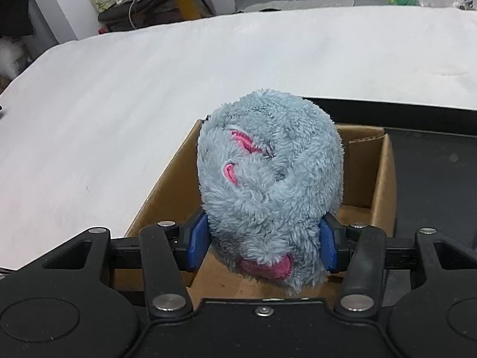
Along its longest axis, how long is the grey plush toy located at (x=270, y=150) in cm?
Answer:
About 7.7 cm.
